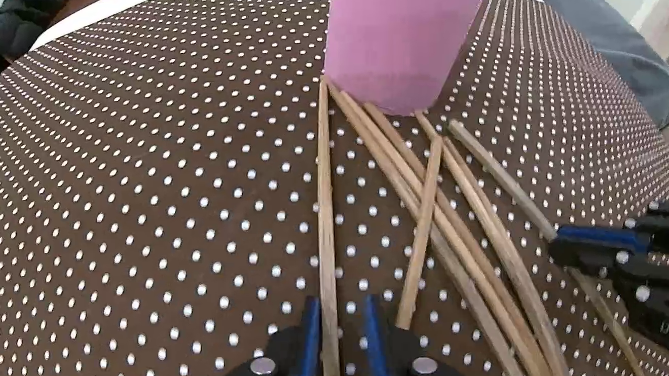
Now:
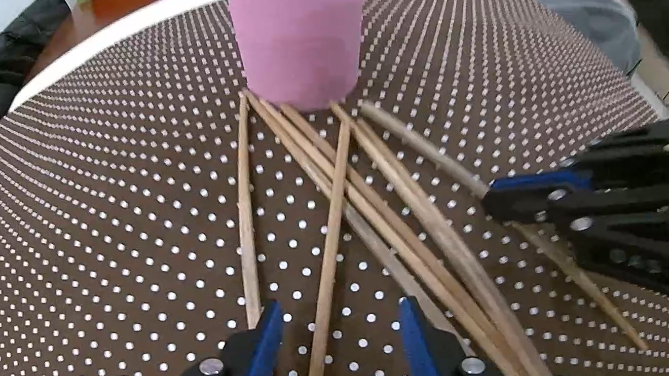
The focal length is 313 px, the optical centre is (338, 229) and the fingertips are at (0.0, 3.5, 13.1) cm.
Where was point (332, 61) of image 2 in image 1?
[431, 69]
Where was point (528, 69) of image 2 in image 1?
[587, 115]
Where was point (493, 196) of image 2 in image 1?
[563, 243]
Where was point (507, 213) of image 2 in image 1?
[572, 261]
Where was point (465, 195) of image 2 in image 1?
[534, 235]
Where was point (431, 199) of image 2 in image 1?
[508, 235]
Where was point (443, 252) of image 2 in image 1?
[516, 290]
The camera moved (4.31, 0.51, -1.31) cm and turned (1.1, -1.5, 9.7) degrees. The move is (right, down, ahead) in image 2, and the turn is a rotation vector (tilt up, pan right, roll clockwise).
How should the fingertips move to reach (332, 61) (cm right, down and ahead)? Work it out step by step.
Match in image 1: (431, 69)
Lens distortion: too large to triangulate
Depth by eye ≈ 16.1 cm
Right of the camera ≈ -0.4 cm
Down from the camera ≈ -9.6 cm
From the fingertips = (right, down, depth) − fingertips = (-0.4, -9.6, 16.1) − (0.0, 3.5, 13.1) = (-0.4, -13.1, 3.0) cm
Between the fingers? no
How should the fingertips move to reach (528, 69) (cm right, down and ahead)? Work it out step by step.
Match in image 1: (587, 115)
Lens distortion: too large to triangulate
Depth by eye ≈ 22.1 cm
Right of the camera ≈ 17.4 cm
Down from the camera ≈ -14.7 cm
From the fingertips = (right, down, depth) − fingertips = (17.4, -14.7, 22.1) − (0.0, 3.5, 13.1) = (17.4, -18.2, 9.0) cm
Between the fingers? no
